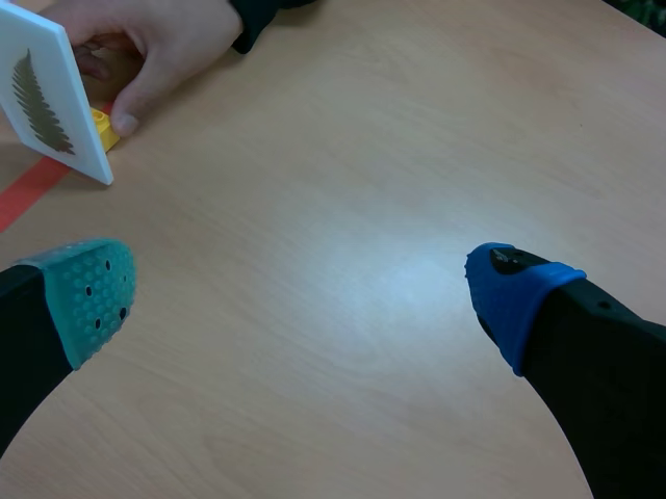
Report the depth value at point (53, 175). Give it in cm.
27 centimeters.
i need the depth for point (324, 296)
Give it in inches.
11 inches.
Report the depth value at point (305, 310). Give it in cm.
28 centimeters.
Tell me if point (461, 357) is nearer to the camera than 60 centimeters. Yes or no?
Yes.
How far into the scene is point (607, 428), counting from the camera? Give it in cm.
7 centimeters.
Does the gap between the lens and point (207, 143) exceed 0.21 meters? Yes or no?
Yes.
